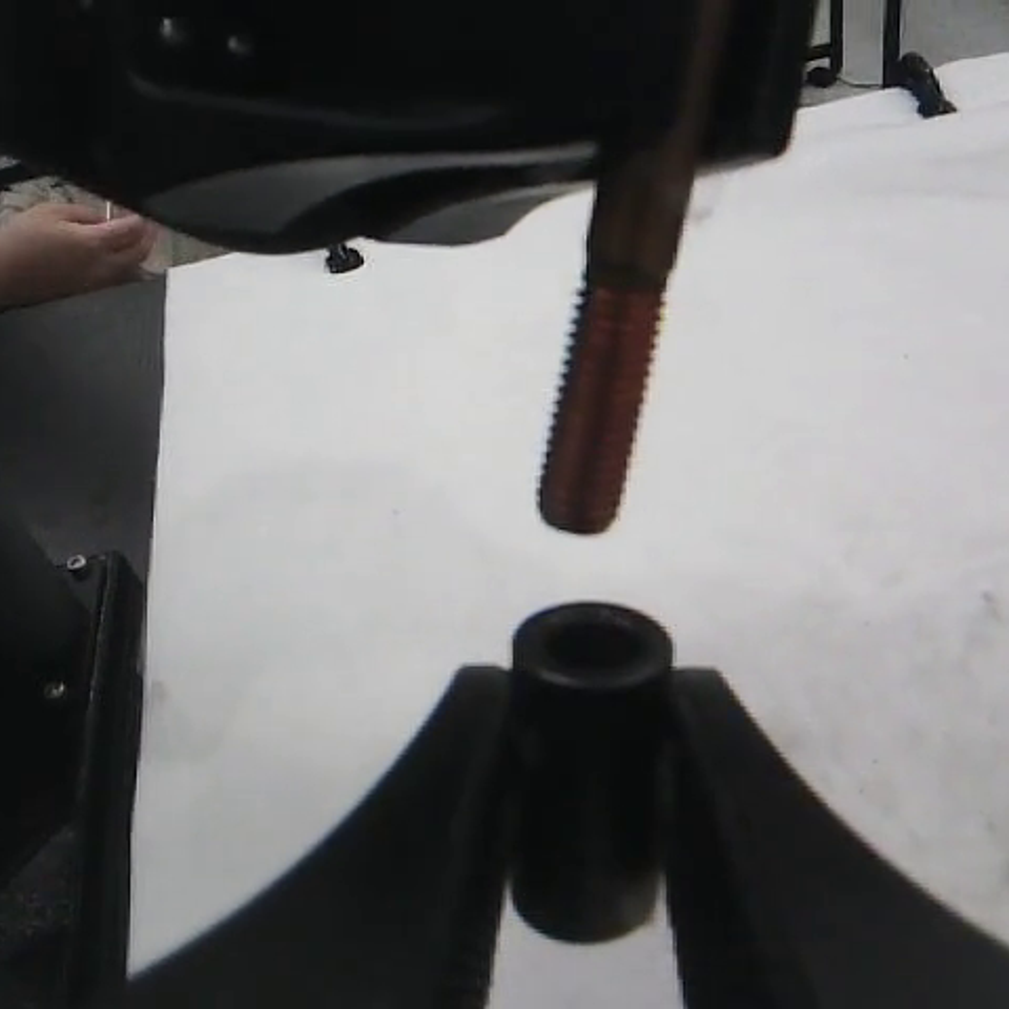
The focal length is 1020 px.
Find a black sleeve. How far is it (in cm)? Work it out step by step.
Location: (591, 778)
Opposite edges: (584, 945), (594, 602)
Size in the image = sqrt((594 - 584)^2 + (945 - 602)^2) = 343 px
Physical size ≈ 3.7 cm
Distance = focal length * physical size / size in the image = 1020 * 3.7 / 343 = 11.0 cm
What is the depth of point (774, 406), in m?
0.498
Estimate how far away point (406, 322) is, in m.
0.596
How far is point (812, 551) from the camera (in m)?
0.428
